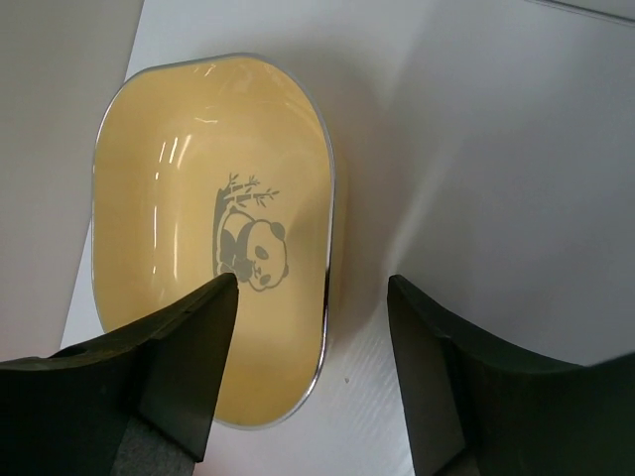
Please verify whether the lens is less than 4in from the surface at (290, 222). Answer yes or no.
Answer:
No
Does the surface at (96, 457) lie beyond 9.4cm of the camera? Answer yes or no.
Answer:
No
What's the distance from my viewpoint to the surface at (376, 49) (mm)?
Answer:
Maybe 151mm.
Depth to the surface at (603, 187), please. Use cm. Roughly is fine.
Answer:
Estimated at 12cm.
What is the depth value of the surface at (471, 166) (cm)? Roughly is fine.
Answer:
The depth is 13cm.
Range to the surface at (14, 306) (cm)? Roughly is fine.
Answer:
The camera is 26cm from the surface at (14, 306).
